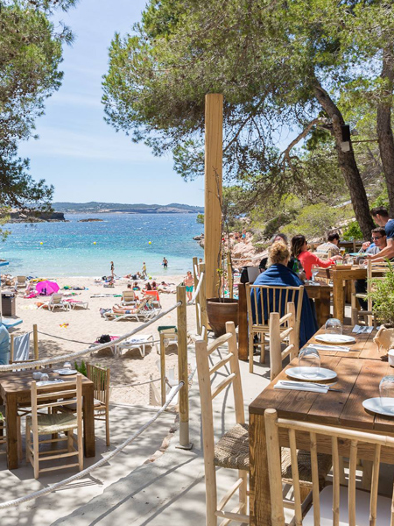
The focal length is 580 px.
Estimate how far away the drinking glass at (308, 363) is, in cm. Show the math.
Edge pixels: (309, 347), (309, 379)
Physical size ≈ 15.3 cm
Apparent size = 379 - 347 = 32 px
Depth = focal length × physical size / apparent size = 580 × 15.3 / 32 = 277.3 cm
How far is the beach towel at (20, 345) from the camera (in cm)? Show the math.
Edge pixels: (22, 333), (21, 361)
Physical size ≈ 34.9 cm
Apparent size = √((22 - 21)² + (361 - 333)²) = 28 px
Depth = focal length × physical size / apparent size = 580 × 34.9 / 28 = 722.9 cm
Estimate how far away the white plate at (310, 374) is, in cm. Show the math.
Edge pixels: (285, 373), (337, 375)
Physical size ≈ 23.0 cm
Apparent size = √((337 - 285)² + (375 - 373)²) = 52 px
Depth = focal length × physical size / apparent size = 580 × 23.0 / 52 = 256.5 cm
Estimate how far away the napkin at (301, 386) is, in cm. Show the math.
Edge pixels: (276, 383), (329, 389)
Physical size ≈ 22.1 cm
Apparent size = √((329 - 276)² + (389 - 383)²) = 53 px
Depth = focal length × physical size / apparent size = 580 × 22.1 / 53 = 241.8 cm
